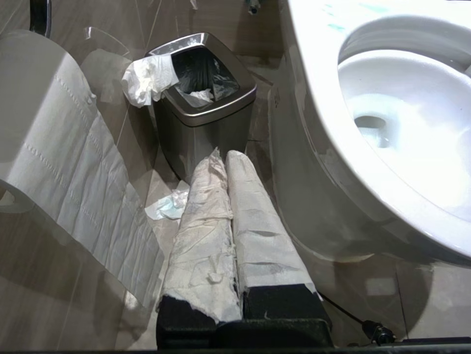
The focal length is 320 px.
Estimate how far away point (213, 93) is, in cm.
79.1
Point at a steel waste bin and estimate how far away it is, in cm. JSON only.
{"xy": [202, 118], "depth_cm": 62.2}
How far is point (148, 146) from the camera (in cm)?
84.1
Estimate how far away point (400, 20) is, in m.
0.54
